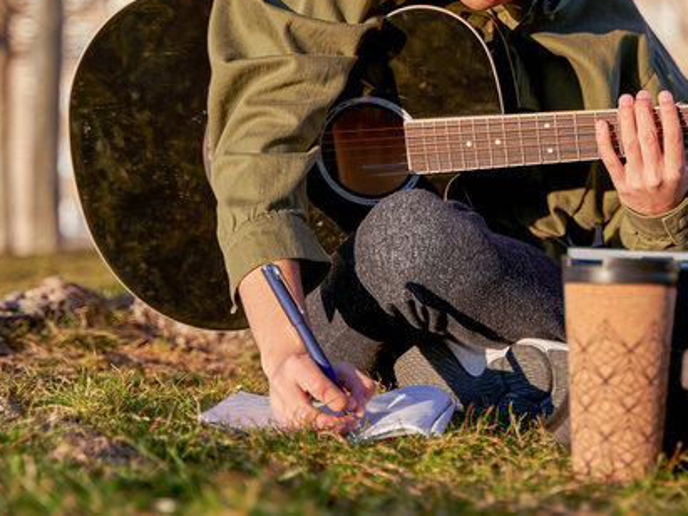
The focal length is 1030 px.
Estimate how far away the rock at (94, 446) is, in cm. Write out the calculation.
Endpoints: (55, 446), (139, 456)
Real span ≈ 14.5 cm
Span in pixels = √((139 - 55)² + (456 - 446)²) = 85 px
Distance = focal length · real span / span in pixels = 1030 · 14.5 / 85 = 175.7 cm
